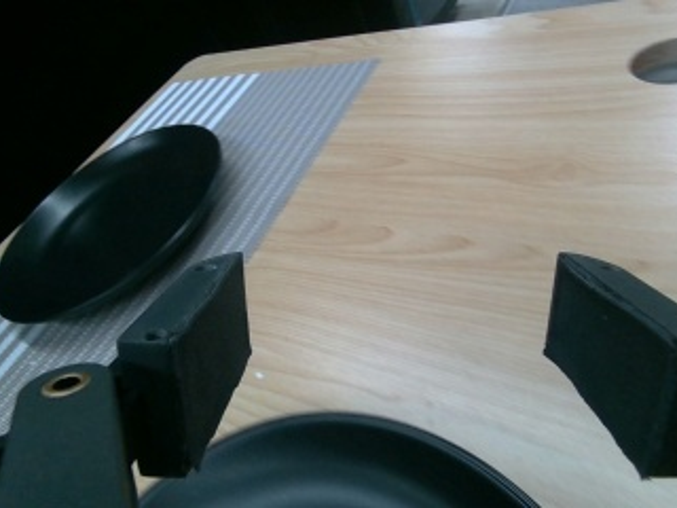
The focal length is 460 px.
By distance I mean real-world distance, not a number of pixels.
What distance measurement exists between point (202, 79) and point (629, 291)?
0.567 metres

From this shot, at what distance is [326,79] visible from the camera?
0.436m

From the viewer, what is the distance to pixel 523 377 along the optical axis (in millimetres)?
194

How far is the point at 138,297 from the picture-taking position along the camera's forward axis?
335mm

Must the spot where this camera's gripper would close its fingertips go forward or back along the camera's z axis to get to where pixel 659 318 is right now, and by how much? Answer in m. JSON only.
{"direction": "back", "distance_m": 0.046}

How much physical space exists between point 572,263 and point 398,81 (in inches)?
13.11

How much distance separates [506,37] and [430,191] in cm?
17.7

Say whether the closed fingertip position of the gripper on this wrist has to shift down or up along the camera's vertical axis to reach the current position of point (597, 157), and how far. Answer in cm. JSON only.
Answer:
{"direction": "up", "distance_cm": 6.1}

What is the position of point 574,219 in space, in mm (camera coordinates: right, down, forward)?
(123, -18, 233)

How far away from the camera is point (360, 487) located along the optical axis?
0.553 ft

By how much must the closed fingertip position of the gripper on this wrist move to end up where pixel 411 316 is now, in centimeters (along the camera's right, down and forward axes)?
(2.3, 2.6, 12.4)

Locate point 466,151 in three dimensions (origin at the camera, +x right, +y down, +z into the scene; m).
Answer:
(0.084, -0.067, 0.298)

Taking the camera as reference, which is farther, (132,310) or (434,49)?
(434,49)

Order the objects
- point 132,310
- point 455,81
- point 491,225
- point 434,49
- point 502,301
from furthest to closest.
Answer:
point 434,49 → point 455,81 → point 132,310 → point 491,225 → point 502,301

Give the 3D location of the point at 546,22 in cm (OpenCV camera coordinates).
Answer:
(16.6, -18.5, 35.6)

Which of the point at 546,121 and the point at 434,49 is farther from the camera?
the point at 434,49

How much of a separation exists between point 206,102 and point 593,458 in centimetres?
47.9

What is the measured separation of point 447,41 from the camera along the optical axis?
39.7cm

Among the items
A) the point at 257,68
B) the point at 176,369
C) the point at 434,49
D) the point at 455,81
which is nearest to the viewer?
the point at 176,369

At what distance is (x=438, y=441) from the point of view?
0.150m

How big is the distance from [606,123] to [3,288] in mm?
444

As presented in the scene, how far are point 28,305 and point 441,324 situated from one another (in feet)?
1.007

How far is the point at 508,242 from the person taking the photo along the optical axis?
0.240m

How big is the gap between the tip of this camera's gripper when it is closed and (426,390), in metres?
0.114

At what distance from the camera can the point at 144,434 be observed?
0.232ft

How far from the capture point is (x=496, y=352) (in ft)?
0.676

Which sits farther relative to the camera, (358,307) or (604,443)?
(358,307)
